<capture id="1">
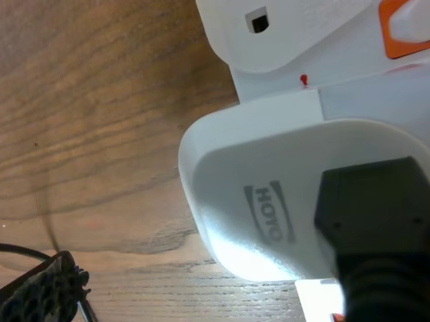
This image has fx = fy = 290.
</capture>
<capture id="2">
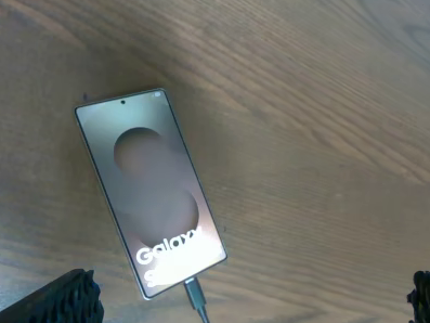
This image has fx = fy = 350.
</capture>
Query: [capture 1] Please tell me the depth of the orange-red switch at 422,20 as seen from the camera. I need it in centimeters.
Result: 7.6 cm
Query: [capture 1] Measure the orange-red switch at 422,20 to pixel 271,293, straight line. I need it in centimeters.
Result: 13.0 cm
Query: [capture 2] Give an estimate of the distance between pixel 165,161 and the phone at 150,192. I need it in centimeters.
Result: 2.9 cm
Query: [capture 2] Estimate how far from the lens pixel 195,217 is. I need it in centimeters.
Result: 31.3 cm
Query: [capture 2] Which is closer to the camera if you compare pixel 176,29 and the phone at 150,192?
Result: The phone at 150,192
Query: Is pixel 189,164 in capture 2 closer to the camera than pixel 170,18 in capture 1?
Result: No
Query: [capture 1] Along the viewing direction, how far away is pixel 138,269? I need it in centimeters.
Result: 17.5 cm
